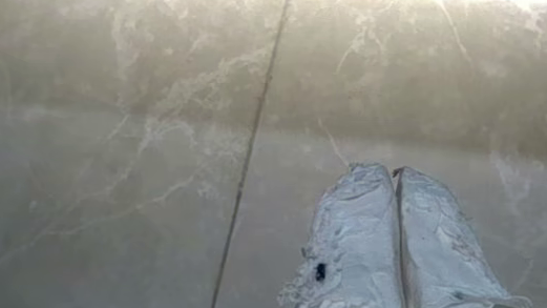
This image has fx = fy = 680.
pixel (165, 85) camera depth: 66.6 cm
the marble floor tiles located at (5, 194) depth: 66.3 cm
pixel (310, 112)–the marble floor tiles located at (5, 194) distance: 29.8 cm
measured depth of pixel (48, 250): 62.4 cm
measured depth of pixel (339, 80): 61.8 cm
camera-to-pixel (310, 112) distance: 61.2 cm
pixel (364, 113) camera distance: 59.9 cm
